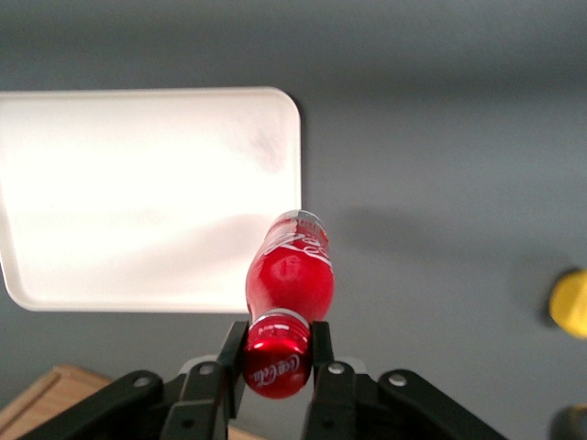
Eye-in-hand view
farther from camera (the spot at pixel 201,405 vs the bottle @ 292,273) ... The bottle @ 292,273.
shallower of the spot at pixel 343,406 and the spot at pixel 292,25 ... The spot at pixel 343,406.
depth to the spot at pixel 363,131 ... 40.1 cm.
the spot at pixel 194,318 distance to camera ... 46.2 cm.
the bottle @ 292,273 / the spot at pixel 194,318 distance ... 32.1 cm.
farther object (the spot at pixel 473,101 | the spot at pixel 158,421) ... The spot at pixel 473,101.
